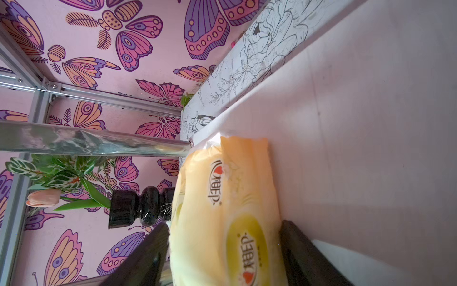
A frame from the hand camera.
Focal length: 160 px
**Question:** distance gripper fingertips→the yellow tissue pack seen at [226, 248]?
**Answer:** 1.5 cm

